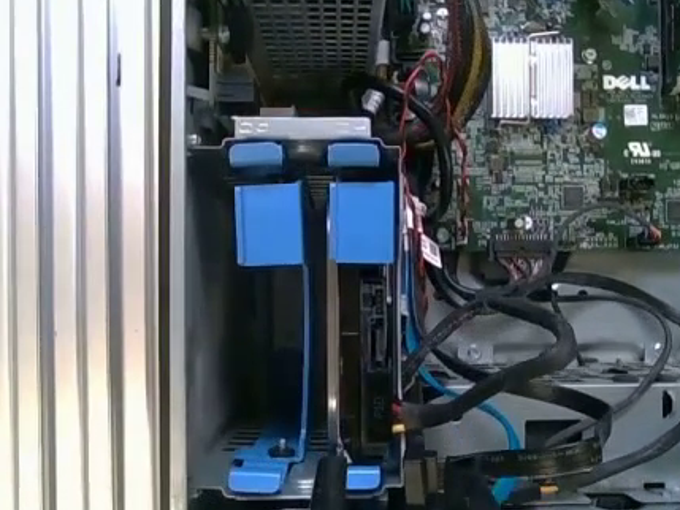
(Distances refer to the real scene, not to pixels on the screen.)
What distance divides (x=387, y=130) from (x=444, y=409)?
0.470 feet

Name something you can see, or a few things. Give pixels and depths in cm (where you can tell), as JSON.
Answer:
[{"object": "blue flat cable", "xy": [506, 428]}, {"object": "dark edge-on disk", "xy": [368, 323], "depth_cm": 20.6}]

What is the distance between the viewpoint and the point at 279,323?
0.348 metres

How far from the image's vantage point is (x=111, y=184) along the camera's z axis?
365 mm

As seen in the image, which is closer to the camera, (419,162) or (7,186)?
(419,162)

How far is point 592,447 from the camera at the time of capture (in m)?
0.169

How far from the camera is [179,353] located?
0.625 feet

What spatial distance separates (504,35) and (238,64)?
0.173m

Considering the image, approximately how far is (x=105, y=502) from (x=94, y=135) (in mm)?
210

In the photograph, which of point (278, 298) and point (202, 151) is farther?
point (278, 298)

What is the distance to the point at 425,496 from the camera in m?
0.170

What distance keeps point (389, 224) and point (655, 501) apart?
0.156 metres

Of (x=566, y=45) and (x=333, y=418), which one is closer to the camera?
(x=333, y=418)

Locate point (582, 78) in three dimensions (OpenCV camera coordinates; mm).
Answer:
(133, -96, 346)

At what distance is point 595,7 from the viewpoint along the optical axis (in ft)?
1.146

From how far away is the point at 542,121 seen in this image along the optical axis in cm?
34.4

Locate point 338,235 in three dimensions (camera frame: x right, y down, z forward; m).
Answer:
(0.000, -0.006, 0.202)

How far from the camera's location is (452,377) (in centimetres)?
24.7
